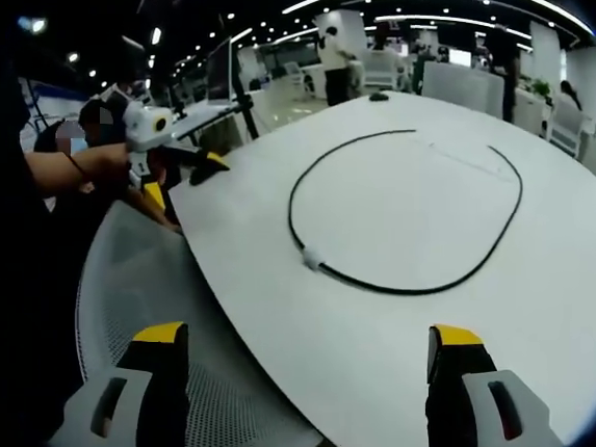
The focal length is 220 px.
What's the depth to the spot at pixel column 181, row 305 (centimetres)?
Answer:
26.7 centimetres.
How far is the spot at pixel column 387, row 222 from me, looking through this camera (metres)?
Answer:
0.327 metres.
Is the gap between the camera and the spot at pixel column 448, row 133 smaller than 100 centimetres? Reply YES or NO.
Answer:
YES.
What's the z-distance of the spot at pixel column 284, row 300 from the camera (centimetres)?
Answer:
26.9 centimetres.
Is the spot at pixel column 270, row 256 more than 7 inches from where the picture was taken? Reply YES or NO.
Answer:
YES.
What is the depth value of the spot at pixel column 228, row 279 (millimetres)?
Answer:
312 millimetres.
